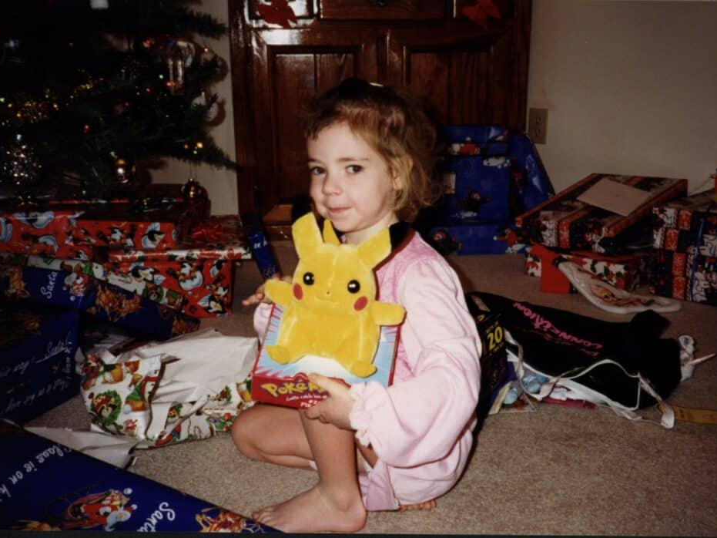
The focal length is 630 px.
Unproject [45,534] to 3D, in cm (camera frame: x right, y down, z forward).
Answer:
(-35, 30, 71)

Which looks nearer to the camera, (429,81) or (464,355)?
(464,355)

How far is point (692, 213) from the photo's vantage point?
1683mm

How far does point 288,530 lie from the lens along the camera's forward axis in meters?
0.86

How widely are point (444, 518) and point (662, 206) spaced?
1246 mm

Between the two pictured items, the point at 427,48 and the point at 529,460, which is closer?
the point at 529,460

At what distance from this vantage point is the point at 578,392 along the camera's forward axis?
46.8 inches

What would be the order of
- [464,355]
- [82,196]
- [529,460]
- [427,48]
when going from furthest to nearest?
[427,48] > [82,196] > [529,460] > [464,355]

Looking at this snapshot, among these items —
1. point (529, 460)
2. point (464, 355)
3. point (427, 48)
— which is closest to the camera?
point (464, 355)

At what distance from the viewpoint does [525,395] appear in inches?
47.6

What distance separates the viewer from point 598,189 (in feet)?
6.66

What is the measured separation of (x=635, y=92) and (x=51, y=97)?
69.6 inches

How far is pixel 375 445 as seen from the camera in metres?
0.71

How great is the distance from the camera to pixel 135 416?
1060 mm

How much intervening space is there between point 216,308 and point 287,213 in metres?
0.88

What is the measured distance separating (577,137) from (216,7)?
55.6 inches

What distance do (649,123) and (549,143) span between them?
0.42m

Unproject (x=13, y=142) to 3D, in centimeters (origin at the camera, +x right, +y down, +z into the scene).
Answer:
(-80, -29, 146)

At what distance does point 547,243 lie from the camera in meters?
1.92

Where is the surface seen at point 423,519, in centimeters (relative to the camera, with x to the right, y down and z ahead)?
(9, 36, 90)

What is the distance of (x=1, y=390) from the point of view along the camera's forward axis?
3.54 feet

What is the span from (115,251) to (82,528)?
96 cm

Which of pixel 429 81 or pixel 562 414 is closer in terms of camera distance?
pixel 562 414
